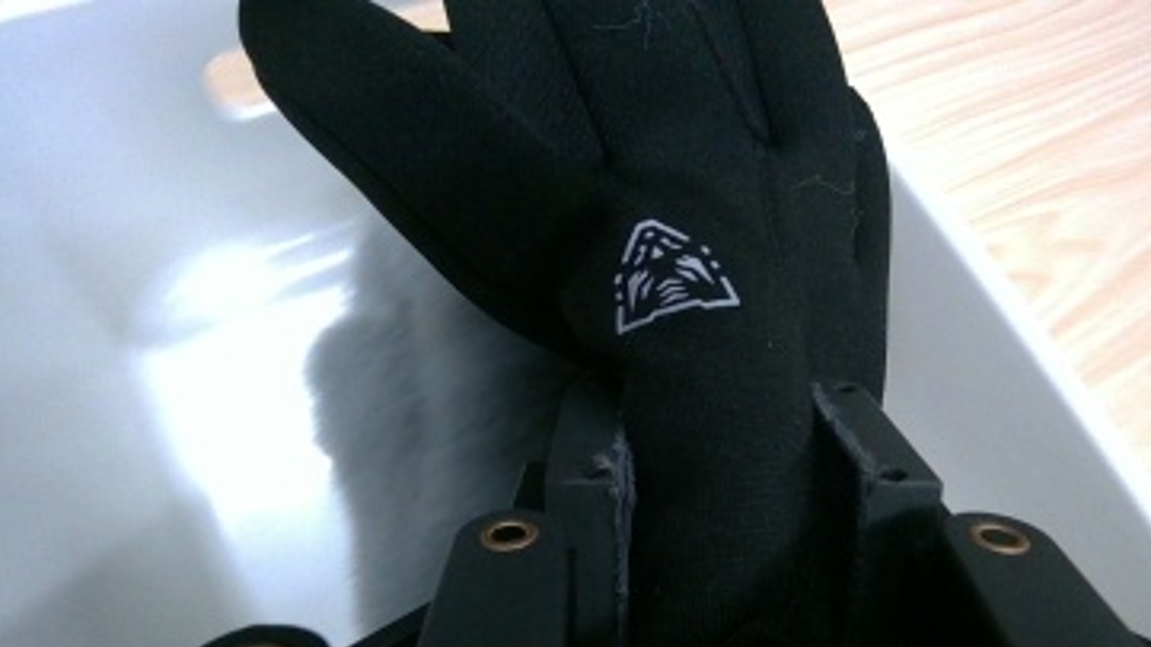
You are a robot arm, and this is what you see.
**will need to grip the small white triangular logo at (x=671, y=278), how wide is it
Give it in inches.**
0.5in

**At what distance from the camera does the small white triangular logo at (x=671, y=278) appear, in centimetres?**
9.2cm

